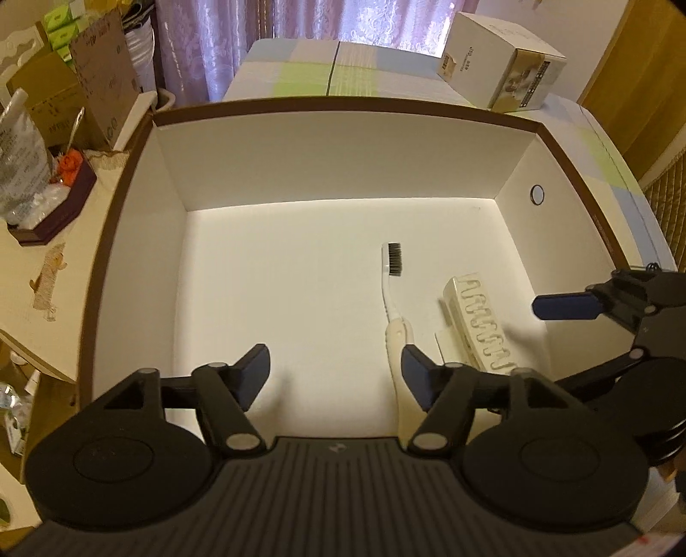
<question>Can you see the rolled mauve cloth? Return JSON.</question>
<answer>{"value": false}</answer>
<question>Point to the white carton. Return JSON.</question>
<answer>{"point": [502, 64]}</answer>
